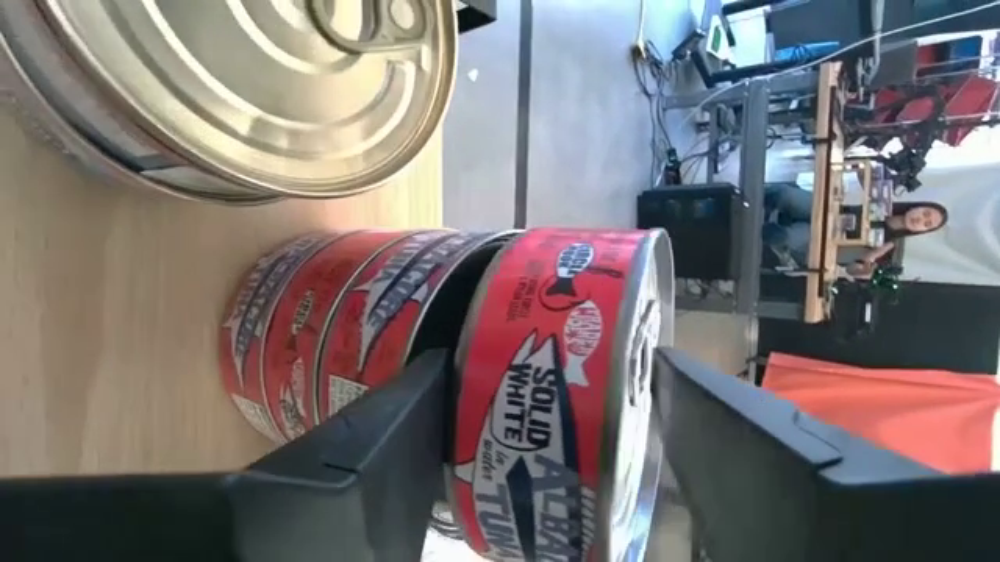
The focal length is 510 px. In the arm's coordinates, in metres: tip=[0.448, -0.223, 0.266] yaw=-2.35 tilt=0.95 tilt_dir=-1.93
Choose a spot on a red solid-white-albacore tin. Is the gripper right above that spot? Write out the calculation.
Red solid-white-albacore tin: at (555, 392)
Where the gripper would land: (267, 325)
Gap right in the image ≈ -0.016 m (measured parallel to the ground, though from here the point appears right of the landing spot)
Gap up in the image ≈ -0.001 m
Image right, in the arm's axes = (cos(yaw), sin(yaw)) = (cos(-2.35), sin(-2.35)) = (-0.703, -0.711)
Image up, in the arm's axes = (-sin(yaw), cos(yaw)) = (0.711, -0.703)
Move = gap right × image right + gap up × image up = -0.016 × (-0.703, -0.711) + (-0.001) × (0.711, -0.703) = (0.011, 0.012) m
Target = tip + move = (0.448, -0.223) + (0.011, 0.012) = (0.459, -0.211) m
Distance to move = √(0.011² + 0.012²) = 0.016 m
Lined up (within 0.02 m)? 0.016 < 0.02, so yes
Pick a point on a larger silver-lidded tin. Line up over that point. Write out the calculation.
Larger silver-lidded tin: at (236, 85)
Where the gripper would land: (267, 325)
Gap right in the image ≈ -0.051 m
Gap up in the image ≈ 0.054 m
Image right, in the arm's axes = (cos(yaw), sin(yaw)) = (cos(-2.35), sin(-2.35)) = (-0.703, -0.711)
Image up, in the arm's axes = (-sin(yaw), cos(yaw)) = (0.711, -0.703)
Move = gap right × image right + gap up × image up = -0.051 × (-0.703, -0.711) + 0.054 × (0.711, -0.703) = (0.074, -0.002) m
Target = tip + move = (0.448, -0.223) + (0.074, -0.002) = (0.522, -0.225) m
Distance to move = √(0.074² + (-0.002)²) = 0.074 m
Already lined up (within 0.02 m)? 0.074 ≥ 0.02, so no
